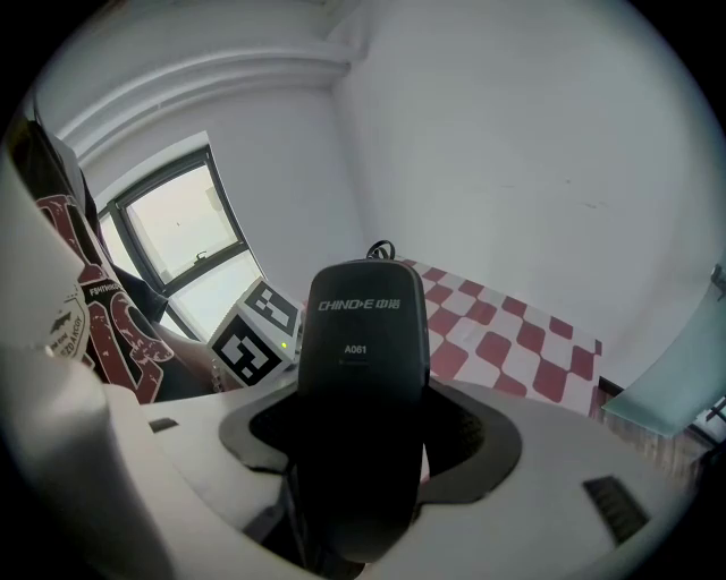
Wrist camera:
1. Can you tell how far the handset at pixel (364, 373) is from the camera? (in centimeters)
Around 7.4 centimeters.
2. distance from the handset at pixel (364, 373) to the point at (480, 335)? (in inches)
About 15.3 inches, straight-line.
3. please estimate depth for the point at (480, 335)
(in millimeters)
Estimated at 347 millimeters.
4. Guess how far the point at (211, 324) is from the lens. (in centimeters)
Roughly 133.5 centimeters.
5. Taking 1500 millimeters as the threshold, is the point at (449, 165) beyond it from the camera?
no
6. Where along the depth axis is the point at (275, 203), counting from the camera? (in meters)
Looks like 1.125 meters.
